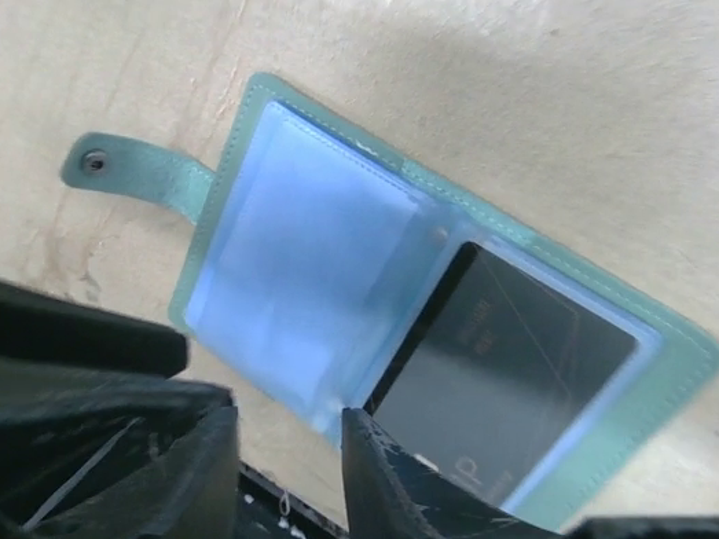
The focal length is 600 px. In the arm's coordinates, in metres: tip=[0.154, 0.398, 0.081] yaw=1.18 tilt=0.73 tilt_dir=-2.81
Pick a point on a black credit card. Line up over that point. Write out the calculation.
Black credit card: pixel (509, 355)
Going straight down, the gripper lands at: (383, 355)
Gap right in the picture ≈ 0.040 m
Gap up in the picture ≈ 0.007 m
Picture right, in the arm's axes = (cos(yaw), sin(yaw)) = (cos(1.18), sin(1.18)) = (0.381, 0.925)
Picture up, in the arm's axes = (-sin(yaw), cos(yaw)) = (-0.925, 0.381)
Move = gap right · picture right + gap up · picture up = 0.040 · (0.381, 0.925) + 0.007 · (-0.925, 0.381) = (0.009, 0.040) m
New position = tip + move = (0.154, 0.398) + (0.009, 0.040) = (0.163, 0.438) m
Distance to move = √(0.009² + 0.040²) = 0.041 m
Lined up before moving (within 0.02 m)? 0.041 ≥ 0.02, so no
